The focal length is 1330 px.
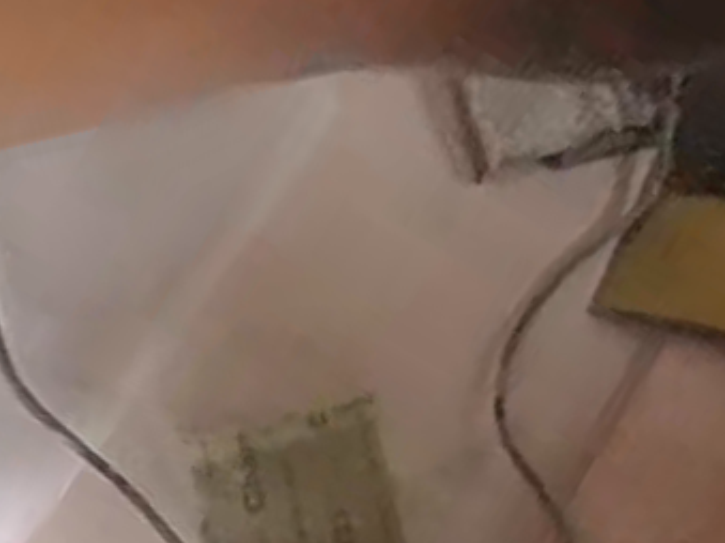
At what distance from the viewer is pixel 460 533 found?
0.729 meters

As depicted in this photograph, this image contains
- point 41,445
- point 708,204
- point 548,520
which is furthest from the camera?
point 708,204

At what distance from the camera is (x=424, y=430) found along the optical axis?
0.856m

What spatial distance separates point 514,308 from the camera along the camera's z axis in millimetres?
868

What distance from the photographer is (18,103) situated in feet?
0.923

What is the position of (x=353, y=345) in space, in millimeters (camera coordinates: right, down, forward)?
(-5, 48, 858)

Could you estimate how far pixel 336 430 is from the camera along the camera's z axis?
2.534 feet

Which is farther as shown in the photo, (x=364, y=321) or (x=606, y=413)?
(x=364, y=321)

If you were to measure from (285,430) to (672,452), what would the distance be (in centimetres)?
22.2

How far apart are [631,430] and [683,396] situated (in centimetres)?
3.7

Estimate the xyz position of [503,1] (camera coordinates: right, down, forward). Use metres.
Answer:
(0.034, -0.065, 0.321)

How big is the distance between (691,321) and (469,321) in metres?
0.154

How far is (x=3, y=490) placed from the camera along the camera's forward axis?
673 millimetres

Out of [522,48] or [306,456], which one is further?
[306,456]

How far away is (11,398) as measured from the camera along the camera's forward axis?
63.2cm

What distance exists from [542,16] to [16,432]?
15.94 inches

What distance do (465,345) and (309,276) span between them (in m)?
0.111

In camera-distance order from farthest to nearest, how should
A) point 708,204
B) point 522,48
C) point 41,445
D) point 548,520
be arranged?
point 708,204, point 548,520, point 41,445, point 522,48

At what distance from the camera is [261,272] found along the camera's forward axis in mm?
850

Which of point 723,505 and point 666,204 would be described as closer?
point 723,505

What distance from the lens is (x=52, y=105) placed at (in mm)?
285

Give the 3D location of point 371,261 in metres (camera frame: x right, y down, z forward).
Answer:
(0.006, -0.006, 0.862)

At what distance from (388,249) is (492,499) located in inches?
7.72
